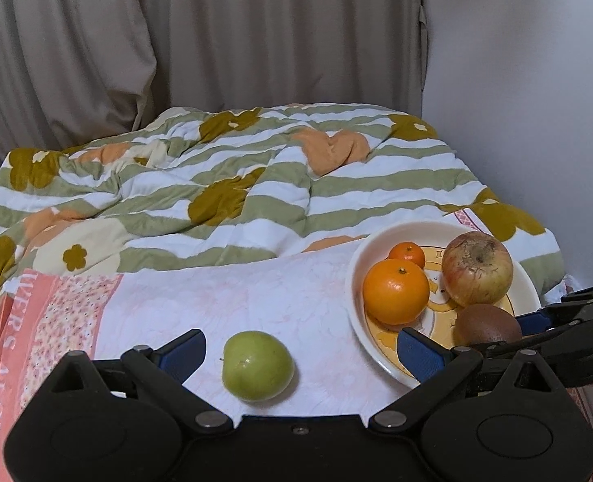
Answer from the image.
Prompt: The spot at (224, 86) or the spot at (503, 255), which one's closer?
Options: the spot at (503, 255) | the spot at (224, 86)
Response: the spot at (503, 255)

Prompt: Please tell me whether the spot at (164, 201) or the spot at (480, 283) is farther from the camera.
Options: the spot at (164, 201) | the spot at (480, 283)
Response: the spot at (164, 201)

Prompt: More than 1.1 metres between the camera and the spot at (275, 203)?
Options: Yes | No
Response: No

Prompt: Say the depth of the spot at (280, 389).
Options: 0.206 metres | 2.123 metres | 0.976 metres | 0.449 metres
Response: 0.206 metres

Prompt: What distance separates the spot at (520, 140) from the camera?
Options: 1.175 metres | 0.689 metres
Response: 0.689 metres

